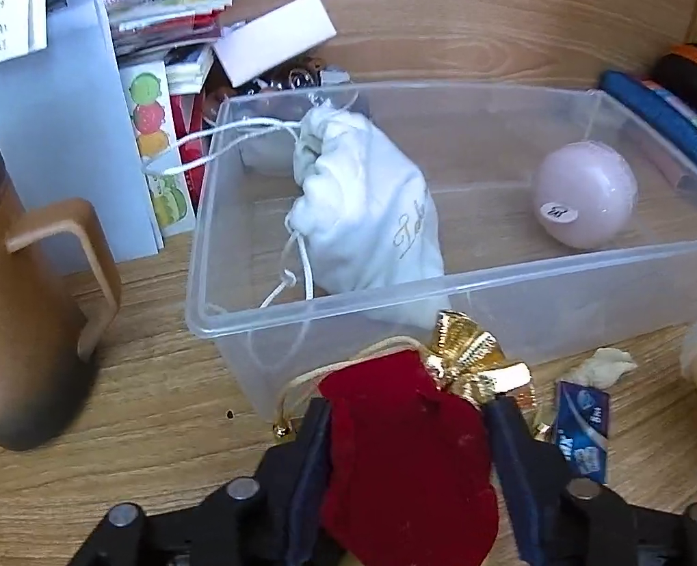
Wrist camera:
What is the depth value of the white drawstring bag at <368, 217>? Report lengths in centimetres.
16 centimetres.
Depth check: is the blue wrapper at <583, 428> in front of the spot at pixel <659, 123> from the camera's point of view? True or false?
True.
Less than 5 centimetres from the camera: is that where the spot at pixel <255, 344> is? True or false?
False.
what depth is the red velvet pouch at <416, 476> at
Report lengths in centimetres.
10 centimetres.
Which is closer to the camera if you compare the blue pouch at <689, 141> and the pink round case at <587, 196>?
The pink round case.
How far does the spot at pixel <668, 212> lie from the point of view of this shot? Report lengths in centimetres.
20 centimetres.
